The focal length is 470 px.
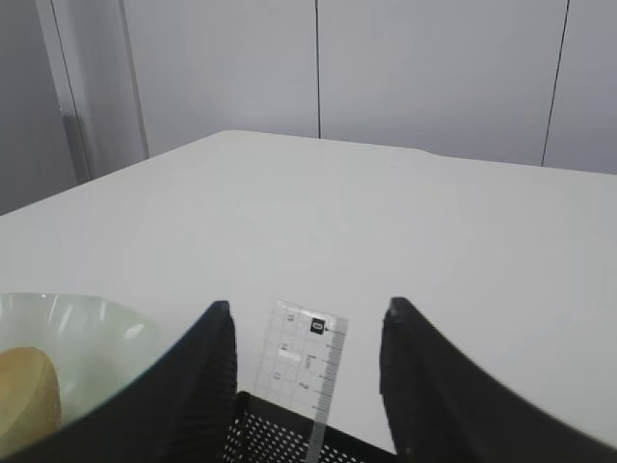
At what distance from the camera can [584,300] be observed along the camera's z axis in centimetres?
39.5

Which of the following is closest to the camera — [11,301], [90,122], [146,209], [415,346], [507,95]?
[415,346]

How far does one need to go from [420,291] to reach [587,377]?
0.460ft

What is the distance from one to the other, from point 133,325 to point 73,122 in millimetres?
1243

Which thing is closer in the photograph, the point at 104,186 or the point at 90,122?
the point at 104,186

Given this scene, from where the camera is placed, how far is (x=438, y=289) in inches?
16.56

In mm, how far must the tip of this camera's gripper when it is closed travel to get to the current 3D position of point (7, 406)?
204

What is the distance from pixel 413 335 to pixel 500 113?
79.6cm

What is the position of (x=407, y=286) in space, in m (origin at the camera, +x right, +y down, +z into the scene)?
(0.087, 0.067, 0.427)

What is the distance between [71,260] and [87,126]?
38.64 inches

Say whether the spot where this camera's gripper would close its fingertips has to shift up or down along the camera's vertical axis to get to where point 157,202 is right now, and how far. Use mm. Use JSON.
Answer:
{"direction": "up", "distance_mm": 41}

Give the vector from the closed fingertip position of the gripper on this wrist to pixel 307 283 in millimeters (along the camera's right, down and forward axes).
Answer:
(-2, 40, 322)

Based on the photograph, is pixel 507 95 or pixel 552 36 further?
pixel 507 95

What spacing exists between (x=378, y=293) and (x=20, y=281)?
0.354 meters

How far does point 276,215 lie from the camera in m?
0.588

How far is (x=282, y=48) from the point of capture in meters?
0.937

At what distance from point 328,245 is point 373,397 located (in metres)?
0.219

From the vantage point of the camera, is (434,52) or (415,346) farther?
(434,52)

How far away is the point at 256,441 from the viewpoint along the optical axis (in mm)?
176

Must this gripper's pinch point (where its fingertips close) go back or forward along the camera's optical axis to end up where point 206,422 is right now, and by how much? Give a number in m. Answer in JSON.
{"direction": "back", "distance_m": 0.032}

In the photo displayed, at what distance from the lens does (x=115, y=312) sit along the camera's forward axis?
33.2 centimetres

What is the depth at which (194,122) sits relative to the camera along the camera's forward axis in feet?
3.595

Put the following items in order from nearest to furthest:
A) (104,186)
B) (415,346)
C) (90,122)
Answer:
(415,346), (104,186), (90,122)

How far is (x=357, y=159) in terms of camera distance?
77.7 centimetres

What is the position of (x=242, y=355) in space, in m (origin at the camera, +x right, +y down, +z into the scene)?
(-0.051, 0.107, 0.355)

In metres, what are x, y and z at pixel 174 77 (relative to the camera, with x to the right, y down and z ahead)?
(-0.304, -0.304, 1.068)

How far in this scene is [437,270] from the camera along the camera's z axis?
45.0 cm
